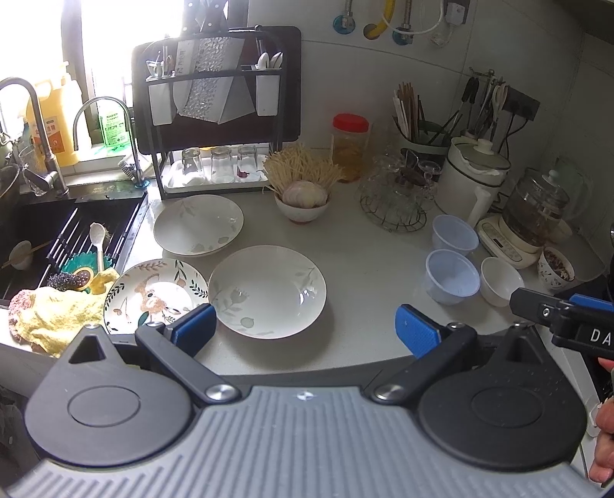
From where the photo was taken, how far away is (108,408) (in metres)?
0.043

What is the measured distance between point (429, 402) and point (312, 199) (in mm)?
511

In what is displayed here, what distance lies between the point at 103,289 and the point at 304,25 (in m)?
0.728

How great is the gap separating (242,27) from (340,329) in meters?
0.689

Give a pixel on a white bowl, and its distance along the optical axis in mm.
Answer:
[501,279], 529 mm

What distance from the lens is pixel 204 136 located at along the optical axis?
0.613m

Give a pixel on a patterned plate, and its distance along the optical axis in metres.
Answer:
(155, 294), 0.436 metres

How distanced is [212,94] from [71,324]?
1.682ft

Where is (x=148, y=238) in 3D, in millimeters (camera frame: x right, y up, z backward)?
(-332, 4, -537)

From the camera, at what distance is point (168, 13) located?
1.643 feet

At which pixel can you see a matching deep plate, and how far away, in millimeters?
[267, 290], 473 millimeters

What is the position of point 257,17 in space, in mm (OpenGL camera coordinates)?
(-117, 530, -523)

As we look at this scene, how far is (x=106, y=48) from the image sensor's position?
0.551 m

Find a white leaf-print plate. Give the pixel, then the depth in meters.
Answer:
(198,223), 0.578 meters

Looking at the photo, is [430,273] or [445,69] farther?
[445,69]

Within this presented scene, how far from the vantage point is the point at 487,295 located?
1.584ft

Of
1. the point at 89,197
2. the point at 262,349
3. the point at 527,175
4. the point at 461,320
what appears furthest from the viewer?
the point at 89,197

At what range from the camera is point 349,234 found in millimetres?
608

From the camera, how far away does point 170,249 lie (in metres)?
0.504

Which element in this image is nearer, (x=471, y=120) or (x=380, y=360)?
(x=380, y=360)

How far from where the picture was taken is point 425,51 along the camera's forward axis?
61.5 cm
